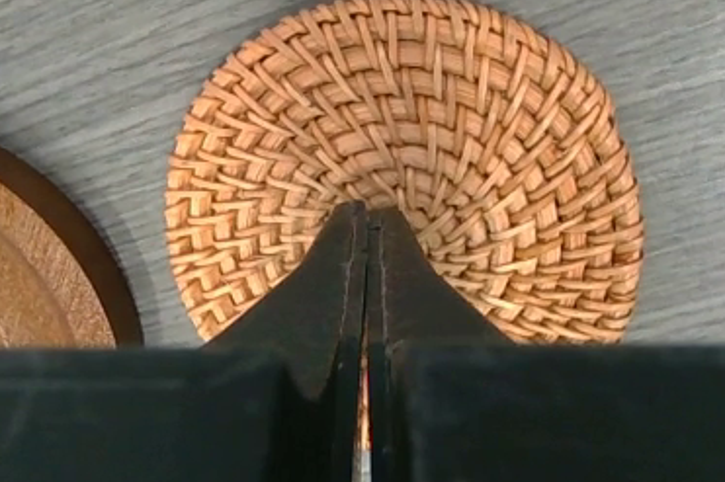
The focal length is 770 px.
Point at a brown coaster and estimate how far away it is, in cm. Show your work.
Pixel: (425, 106)
Edges: (171, 164), (632, 169)
Span in pixels = sqrt((632 - 171)**2 + (169 - 164)**2) = 461 px
True span ~ 8.9 cm
Distance = focal length * true span / span in pixels = 770 * 8.9 / 461 = 14.9 cm
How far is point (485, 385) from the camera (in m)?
0.034
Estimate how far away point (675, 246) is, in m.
0.152
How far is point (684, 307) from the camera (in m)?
0.155
